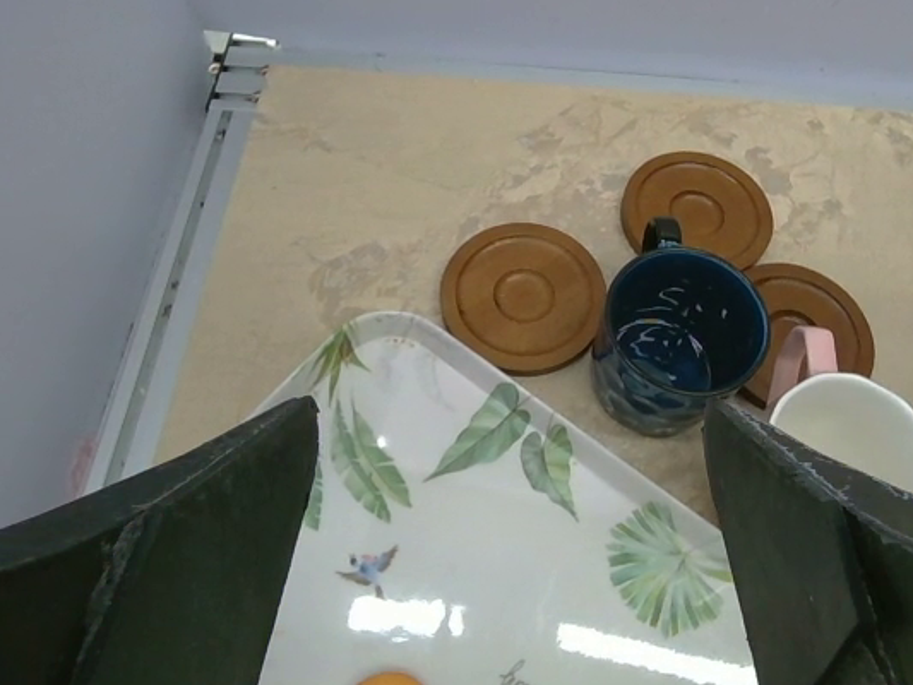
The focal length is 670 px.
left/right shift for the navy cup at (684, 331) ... Right 9.5 centimeters
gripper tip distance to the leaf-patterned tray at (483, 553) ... 24.7 centimeters
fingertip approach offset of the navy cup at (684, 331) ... 18.1 centimeters
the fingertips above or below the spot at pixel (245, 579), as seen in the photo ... Above
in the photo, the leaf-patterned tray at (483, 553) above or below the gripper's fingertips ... Below
